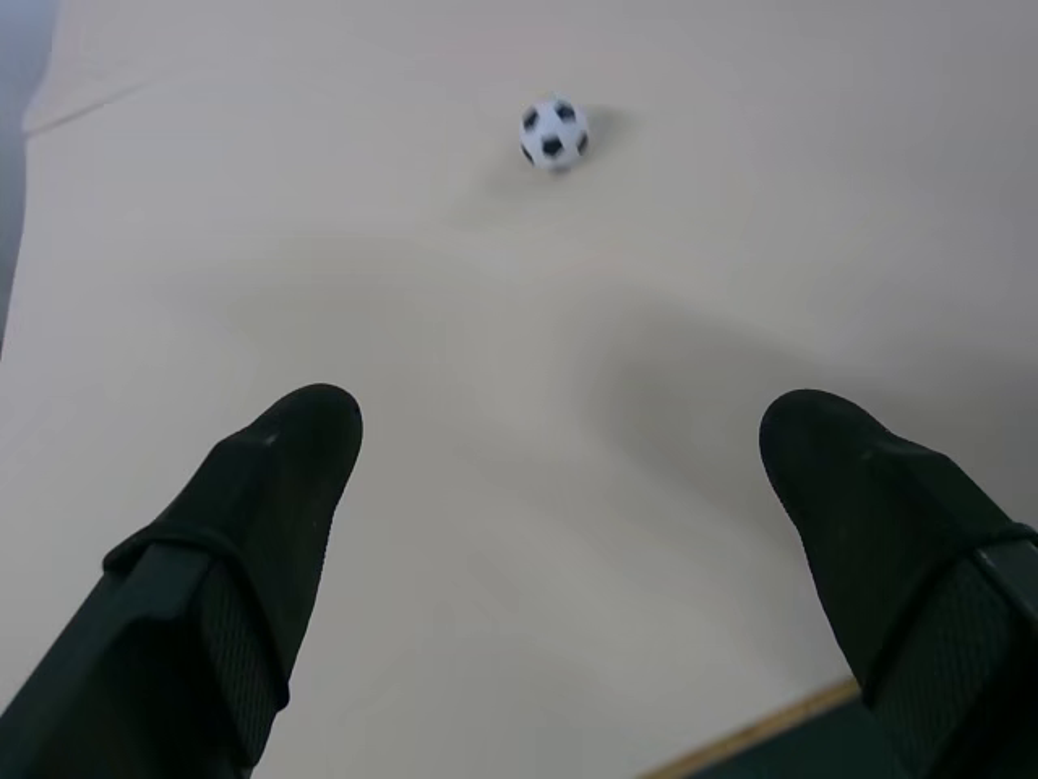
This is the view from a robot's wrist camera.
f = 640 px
Say the depth of the soccer ball.
A. 139 millimeters
B. 222 millimeters
B
How wide do my fingers need to spread to hold the soccer ball?
A. 12 millimeters
B. 23 millimeters
C. 6 millimeters
B
